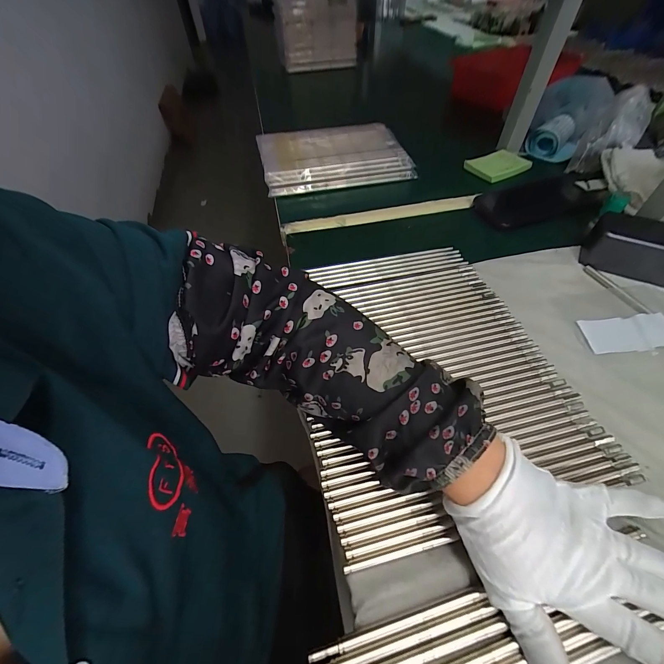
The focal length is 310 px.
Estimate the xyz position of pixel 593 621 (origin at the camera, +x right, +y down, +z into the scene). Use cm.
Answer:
(15.2, 16.9, 18.3)

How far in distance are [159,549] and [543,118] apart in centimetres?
85.8

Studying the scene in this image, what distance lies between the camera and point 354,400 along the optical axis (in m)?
0.207

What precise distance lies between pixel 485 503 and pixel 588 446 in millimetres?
146

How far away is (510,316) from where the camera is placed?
0.348 metres

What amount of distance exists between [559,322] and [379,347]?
25.7 centimetres

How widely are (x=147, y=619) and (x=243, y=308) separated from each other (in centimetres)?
17.8

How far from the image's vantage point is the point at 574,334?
1.093 feet

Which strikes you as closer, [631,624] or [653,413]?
[631,624]

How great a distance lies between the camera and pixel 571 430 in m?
0.268

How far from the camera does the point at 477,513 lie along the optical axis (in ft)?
0.601

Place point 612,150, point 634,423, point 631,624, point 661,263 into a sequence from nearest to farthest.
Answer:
1. point 631,624
2. point 634,423
3. point 661,263
4. point 612,150

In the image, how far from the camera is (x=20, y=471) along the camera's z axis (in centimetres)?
12.5

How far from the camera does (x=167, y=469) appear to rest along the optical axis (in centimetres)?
18.7

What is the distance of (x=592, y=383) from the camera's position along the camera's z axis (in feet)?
0.965

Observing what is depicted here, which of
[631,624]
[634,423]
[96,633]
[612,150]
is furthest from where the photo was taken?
[612,150]

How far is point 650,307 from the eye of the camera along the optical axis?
1.135 ft

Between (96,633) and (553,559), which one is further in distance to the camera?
(553,559)

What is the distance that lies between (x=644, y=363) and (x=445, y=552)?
0.275m

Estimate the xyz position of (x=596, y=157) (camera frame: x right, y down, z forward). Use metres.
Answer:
(0.455, -0.301, 0.539)

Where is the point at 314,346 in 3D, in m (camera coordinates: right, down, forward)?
(-0.012, 0.009, 0.209)

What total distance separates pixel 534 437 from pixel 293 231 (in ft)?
1.258

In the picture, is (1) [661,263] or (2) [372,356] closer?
(2) [372,356]
